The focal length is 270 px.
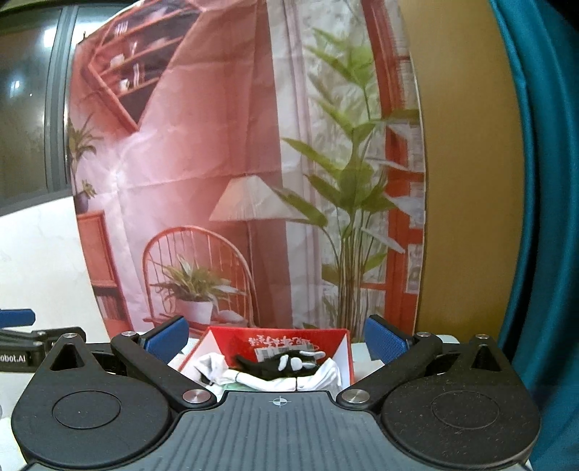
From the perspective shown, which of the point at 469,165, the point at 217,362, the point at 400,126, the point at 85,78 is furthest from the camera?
the point at 85,78

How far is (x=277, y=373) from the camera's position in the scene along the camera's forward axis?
488 millimetres

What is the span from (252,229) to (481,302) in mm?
688

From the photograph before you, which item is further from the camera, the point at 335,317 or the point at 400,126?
the point at 335,317

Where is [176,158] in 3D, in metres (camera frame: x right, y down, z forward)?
(-0.305, -0.285, 0.738)

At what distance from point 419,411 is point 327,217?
690mm

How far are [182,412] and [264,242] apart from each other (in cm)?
72.1

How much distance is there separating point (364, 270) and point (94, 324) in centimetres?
125.4

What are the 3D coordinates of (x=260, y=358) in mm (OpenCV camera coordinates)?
(-40, 235, 576)

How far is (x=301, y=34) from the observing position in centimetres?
56.7

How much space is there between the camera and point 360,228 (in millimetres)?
707

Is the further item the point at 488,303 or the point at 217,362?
the point at 488,303

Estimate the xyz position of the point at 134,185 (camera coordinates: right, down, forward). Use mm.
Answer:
(-476, -225, 788)

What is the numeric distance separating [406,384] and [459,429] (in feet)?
0.070

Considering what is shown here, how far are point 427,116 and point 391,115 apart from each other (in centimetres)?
10.3

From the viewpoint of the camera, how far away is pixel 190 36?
60.4cm

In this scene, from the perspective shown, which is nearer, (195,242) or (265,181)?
(265,181)

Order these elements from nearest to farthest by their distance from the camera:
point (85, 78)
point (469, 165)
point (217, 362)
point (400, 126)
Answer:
point (217, 362), point (469, 165), point (400, 126), point (85, 78)

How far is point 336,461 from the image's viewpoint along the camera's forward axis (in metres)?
0.038

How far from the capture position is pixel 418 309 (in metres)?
0.736

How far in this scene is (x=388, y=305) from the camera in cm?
75.2

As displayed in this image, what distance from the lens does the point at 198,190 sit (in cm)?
75.6

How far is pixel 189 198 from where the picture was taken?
767mm
